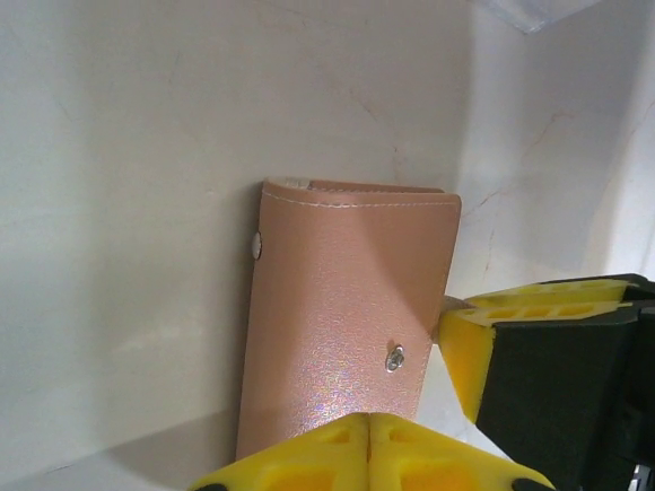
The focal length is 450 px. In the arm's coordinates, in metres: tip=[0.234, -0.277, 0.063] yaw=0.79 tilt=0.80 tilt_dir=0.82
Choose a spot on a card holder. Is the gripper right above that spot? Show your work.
Card holder: pixel (339, 310)
Going straight down, the gripper lands at: (288, 377)
Error right in the picture: about 0.016 m
Error up in the picture: about 0.013 m
Picture right, in the arm's axes = (cos(yaw), sin(yaw)) = (cos(0.79), sin(0.79)) = (0.704, 0.710)
Picture up, in the arm's axes = (-sin(yaw), cos(yaw)) = (-0.710, 0.704)
Move = error right * picture right + error up * picture up = 0.016 * (0.704, 0.710) + 0.013 * (-0.710, 0.704) = (0.002, 0.021) m
Target = tip + move = (0.234, -0.277) + (0.002, 0.021) = (0.236, -0.256) m
Length of the move = sqrt(0.002^2 + 0.021^2) = 0.021 m
Lined up (within 0.02 m)? 0.021 >= 0.02, so no
